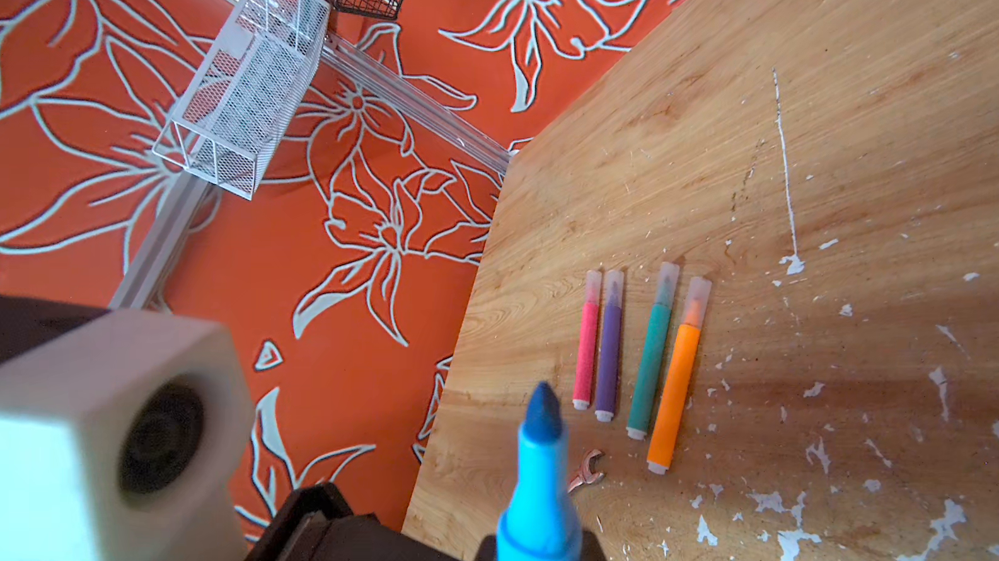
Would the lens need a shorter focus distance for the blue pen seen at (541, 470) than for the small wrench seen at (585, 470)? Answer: yes
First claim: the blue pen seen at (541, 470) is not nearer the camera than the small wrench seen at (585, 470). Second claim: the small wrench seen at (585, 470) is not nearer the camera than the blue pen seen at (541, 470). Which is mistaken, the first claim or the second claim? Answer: the first claim
